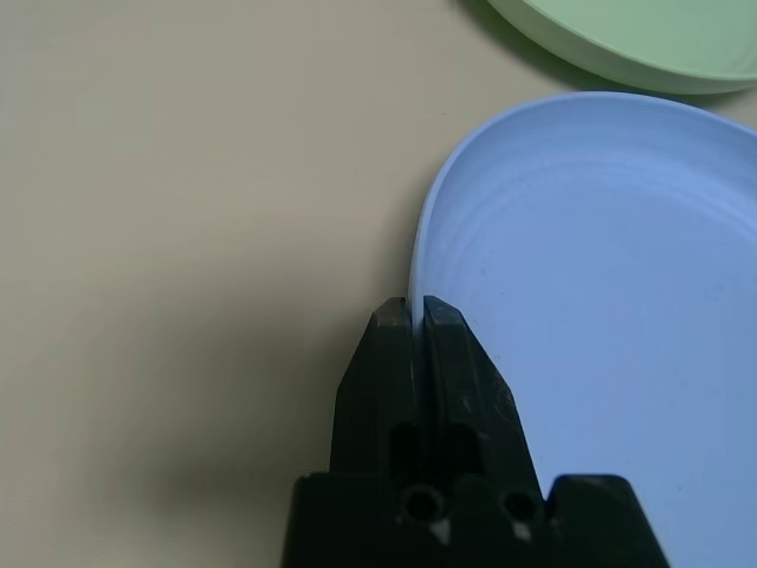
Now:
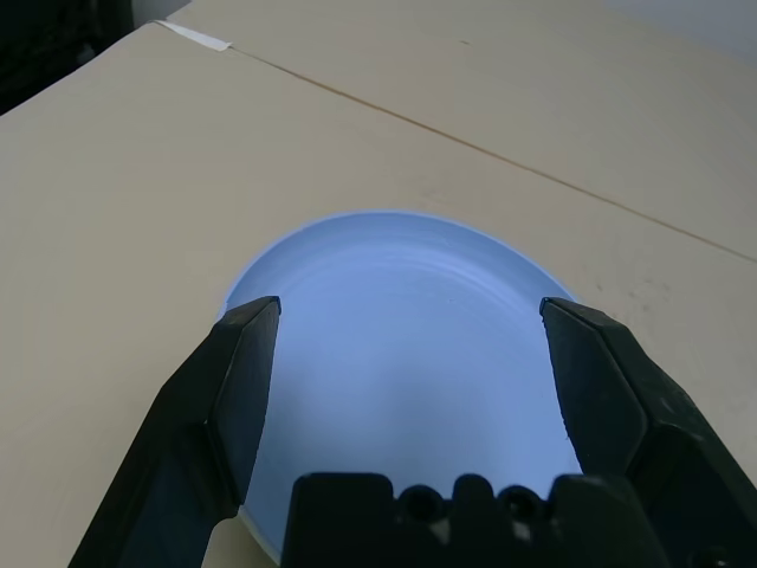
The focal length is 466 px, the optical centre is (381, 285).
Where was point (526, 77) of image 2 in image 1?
out of view
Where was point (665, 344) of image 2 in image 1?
out of view
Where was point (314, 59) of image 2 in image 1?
out of view
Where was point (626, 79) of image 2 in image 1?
out of view
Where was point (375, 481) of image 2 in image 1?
on the gripper
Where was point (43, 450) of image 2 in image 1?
[335, 15]
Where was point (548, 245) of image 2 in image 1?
out of view
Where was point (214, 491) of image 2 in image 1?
on the gripper
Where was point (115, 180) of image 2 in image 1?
out of view
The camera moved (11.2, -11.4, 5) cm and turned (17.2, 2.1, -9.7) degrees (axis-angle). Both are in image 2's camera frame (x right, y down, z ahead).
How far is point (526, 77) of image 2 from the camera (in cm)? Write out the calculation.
In image 1: out of view, so can't triangulate
Estimated depth: about 49.1 cm
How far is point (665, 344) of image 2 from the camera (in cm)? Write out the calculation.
In image 1: out of view, so can't triangulate
Estimated depth: about 29.4 cm
